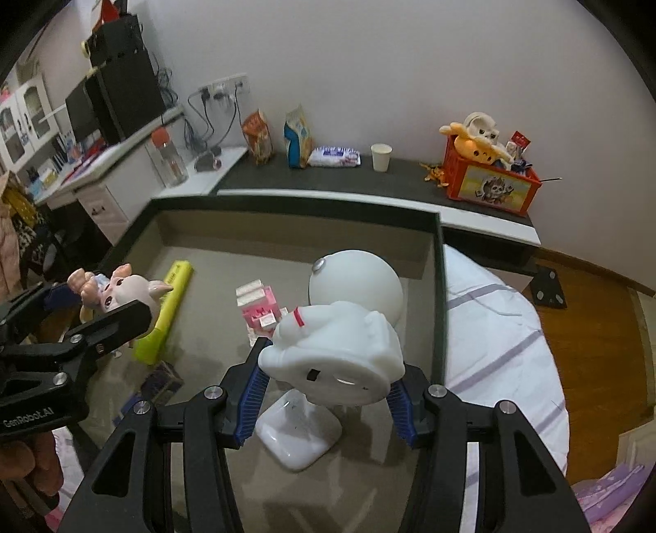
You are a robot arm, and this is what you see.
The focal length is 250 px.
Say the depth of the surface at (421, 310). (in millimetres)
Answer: 174 mm
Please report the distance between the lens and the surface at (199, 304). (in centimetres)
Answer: 19.8 cm
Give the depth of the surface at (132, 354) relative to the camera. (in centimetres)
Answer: 17.3 cm
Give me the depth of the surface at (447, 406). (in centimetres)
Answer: 6.6 cm
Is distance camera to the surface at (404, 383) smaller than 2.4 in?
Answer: nope
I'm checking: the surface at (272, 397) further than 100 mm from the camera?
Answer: yep
